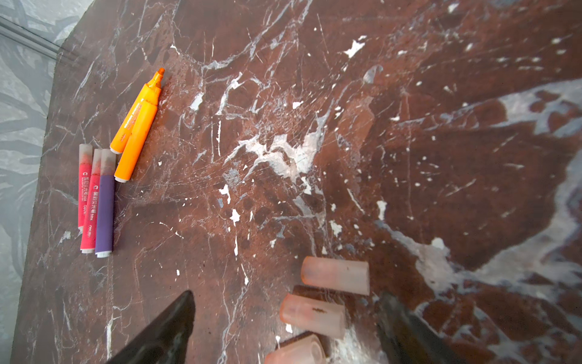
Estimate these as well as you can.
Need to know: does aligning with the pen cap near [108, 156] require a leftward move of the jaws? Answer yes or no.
yes
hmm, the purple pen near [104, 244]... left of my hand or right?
left
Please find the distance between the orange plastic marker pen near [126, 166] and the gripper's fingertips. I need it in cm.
25.3
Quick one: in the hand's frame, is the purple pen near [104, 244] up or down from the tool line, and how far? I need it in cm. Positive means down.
8.6
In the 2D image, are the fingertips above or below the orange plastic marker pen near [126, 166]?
below
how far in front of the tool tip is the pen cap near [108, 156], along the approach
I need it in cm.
20.6
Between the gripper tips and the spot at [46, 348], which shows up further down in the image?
the spot at [46, 348]
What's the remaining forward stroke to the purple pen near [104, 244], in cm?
13.2
